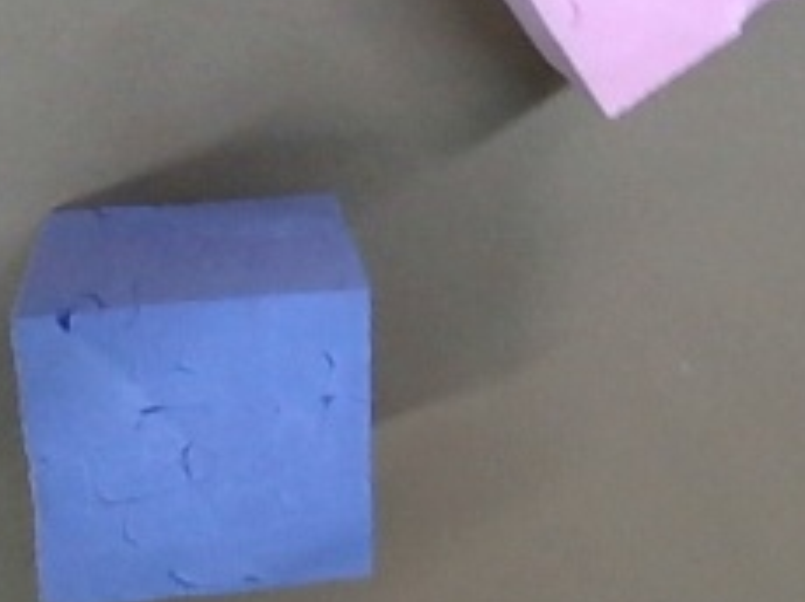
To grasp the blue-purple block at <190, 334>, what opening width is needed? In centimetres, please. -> ~6.1 cm
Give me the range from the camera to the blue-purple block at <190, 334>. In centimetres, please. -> ~23.3 cm
